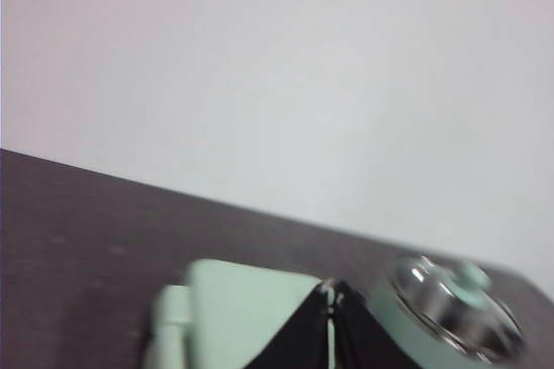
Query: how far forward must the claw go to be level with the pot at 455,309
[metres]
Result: 0.310 m
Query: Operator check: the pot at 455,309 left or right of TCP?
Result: right
